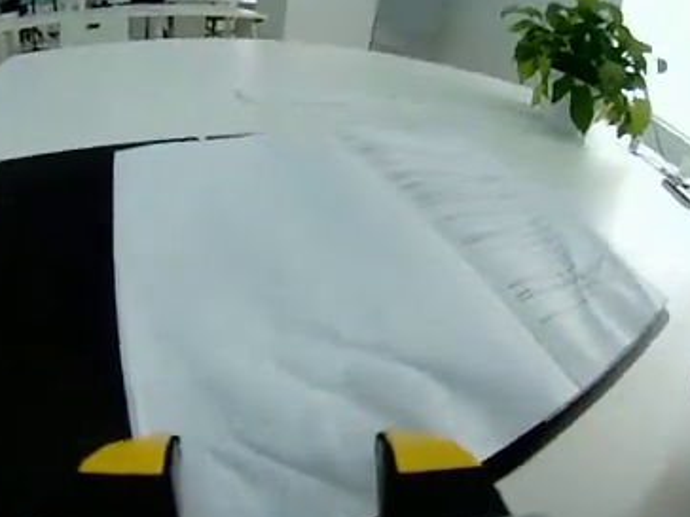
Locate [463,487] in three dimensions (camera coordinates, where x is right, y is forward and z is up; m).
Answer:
(0.028, 0.076, -0.050)

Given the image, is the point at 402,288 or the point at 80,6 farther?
the point at 80,6

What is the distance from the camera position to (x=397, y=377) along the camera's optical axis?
0.156 m

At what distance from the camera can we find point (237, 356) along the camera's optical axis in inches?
5.88

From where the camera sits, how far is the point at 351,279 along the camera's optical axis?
0.652ft

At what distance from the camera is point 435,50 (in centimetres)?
289.7

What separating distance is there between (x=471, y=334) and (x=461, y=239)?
0.081 metres

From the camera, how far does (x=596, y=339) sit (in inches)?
7.63

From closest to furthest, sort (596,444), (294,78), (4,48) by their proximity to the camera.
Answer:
(596,444) < (294,78) < (4,48)

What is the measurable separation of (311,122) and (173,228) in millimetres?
239

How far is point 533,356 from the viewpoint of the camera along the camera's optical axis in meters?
0.177

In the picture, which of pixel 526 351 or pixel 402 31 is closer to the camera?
pixel 526 351

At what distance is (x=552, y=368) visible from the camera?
173mm

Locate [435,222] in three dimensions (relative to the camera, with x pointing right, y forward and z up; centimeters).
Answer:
(6.0, 25.8, 2.3)

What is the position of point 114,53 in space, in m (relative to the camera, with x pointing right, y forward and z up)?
(-0.436, 0.612, 0.409)

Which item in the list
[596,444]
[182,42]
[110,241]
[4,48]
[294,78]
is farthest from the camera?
[4,48]

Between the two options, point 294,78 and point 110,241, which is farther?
point 294,78

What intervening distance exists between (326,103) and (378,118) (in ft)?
0.227

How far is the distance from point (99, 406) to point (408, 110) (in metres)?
0.518

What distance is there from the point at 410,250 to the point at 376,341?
0.074m

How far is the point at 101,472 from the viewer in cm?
7.2

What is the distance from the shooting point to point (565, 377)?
0.554 feet

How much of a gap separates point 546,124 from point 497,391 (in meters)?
0.823
